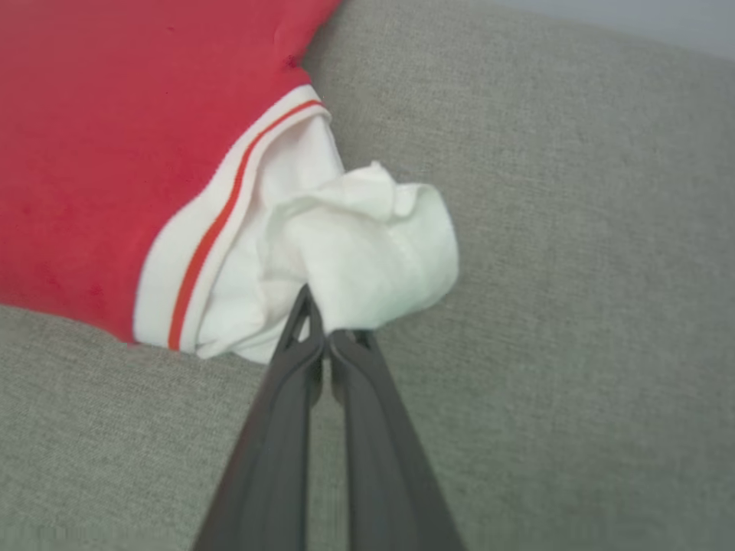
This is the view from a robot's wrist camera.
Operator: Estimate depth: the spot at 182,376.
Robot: 13.4 centimeters
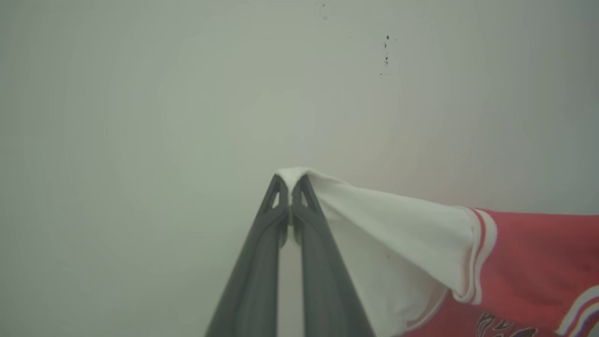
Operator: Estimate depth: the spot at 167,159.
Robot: 30.3 centimeters
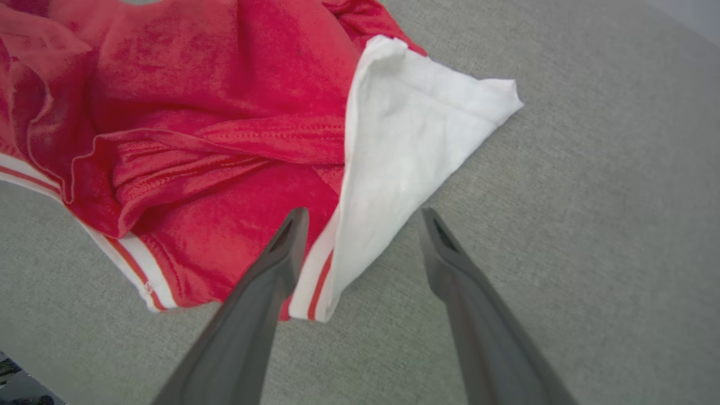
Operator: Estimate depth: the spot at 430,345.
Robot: 14.7 centimeters
